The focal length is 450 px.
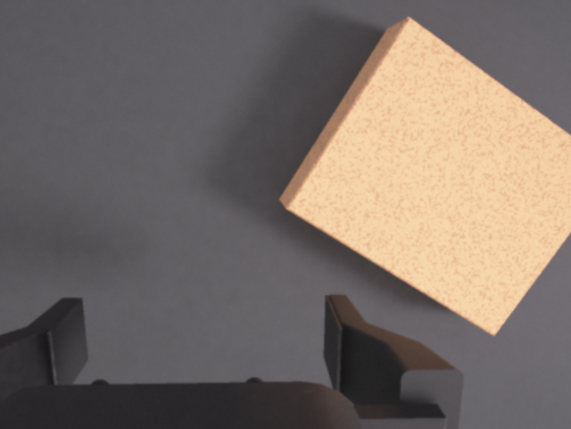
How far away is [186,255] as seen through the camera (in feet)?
0.665

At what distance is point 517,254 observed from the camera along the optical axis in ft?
0.644

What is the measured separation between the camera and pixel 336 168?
0.179 m

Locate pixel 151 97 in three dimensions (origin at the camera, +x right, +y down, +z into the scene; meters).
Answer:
(-0.057, -0.049, 0.188)

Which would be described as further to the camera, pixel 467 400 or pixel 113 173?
pixel 467 400

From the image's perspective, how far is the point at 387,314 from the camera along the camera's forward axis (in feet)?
0.726

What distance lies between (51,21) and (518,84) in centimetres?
20.2

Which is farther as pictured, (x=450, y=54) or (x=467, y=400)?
(x=467, y=400)

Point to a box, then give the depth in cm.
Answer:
(445, 178), 18.6 cm

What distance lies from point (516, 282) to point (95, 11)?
0.686 ft

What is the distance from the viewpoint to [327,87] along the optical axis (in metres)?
0.197

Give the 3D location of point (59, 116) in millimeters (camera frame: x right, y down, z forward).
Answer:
(-95, -41, 184)

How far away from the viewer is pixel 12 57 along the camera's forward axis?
0.583ft

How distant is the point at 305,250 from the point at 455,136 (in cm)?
8.0

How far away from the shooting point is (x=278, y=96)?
195 mm

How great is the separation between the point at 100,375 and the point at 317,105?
16.0 cm

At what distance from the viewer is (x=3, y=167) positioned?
0.607ft
